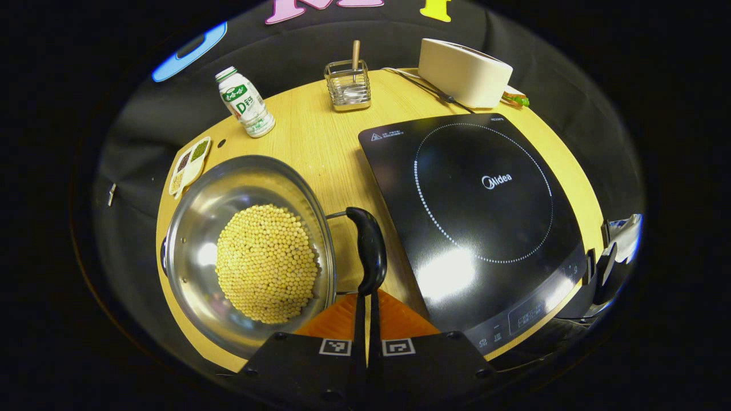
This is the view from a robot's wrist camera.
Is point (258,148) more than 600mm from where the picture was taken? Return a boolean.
False
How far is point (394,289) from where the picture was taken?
18.4cm.
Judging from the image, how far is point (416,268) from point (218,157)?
46.0cm.
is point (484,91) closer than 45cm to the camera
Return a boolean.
True
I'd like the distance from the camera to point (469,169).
17.7cm.
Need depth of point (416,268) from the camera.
14.8cm.
